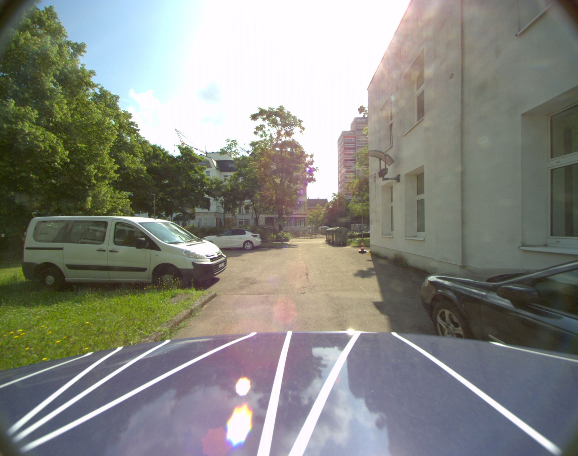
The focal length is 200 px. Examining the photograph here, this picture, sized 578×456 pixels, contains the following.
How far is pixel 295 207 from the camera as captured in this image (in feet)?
61.6

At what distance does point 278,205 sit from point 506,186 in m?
17.5

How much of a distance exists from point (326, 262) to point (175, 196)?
666 inches

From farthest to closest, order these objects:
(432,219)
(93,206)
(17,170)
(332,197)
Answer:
(332,197), (93,206), (17,170), (432,219)

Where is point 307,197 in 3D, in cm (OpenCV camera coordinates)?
(460, -857, 5291)

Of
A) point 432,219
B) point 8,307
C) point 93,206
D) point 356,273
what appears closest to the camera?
point 8,307

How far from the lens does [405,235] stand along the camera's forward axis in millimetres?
7998

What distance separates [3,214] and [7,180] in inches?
62.5

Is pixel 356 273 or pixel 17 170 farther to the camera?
pixel 17 170

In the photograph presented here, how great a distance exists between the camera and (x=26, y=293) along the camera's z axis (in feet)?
16.1

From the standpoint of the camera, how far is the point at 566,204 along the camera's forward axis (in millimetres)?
2907

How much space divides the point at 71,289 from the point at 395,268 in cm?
975

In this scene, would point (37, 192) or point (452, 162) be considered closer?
point (452, 162)

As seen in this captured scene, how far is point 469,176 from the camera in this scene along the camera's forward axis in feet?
14.9

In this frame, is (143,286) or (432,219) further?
(432,219)

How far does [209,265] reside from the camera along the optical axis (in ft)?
17.5

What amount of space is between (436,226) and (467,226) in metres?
1.42

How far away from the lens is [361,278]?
6603 millimetres

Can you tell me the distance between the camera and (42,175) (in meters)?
10.7

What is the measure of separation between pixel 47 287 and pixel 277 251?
9.97 m

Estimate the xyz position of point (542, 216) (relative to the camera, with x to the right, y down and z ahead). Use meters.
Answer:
(3.98, -0.22, 3.20)

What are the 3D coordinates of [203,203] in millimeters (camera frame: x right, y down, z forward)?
(-8760, -2692, 20412)

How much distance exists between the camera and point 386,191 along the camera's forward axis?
29.0 feet
